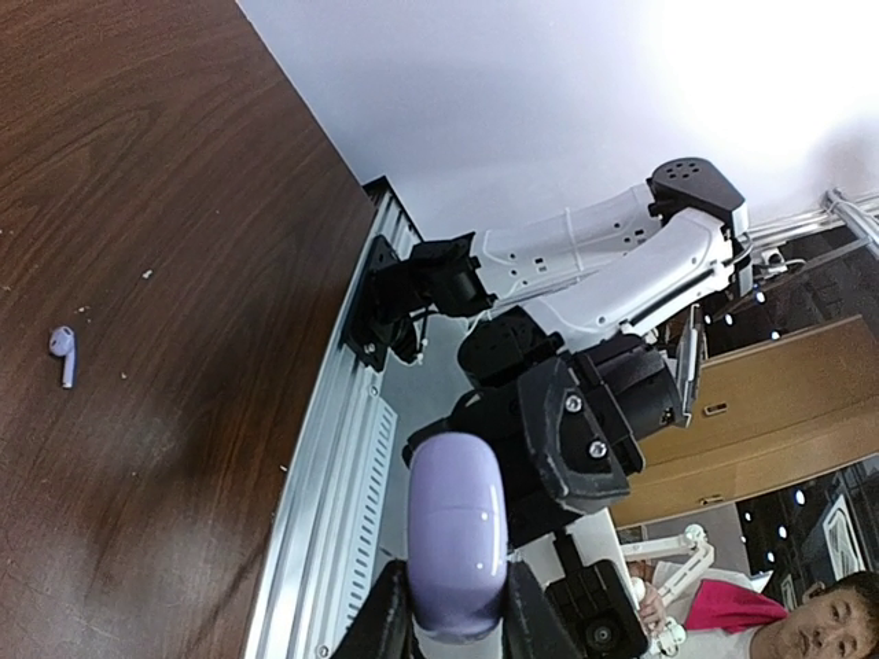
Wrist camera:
Where in the image can you see the earbud?
Answer:
(63, 354)
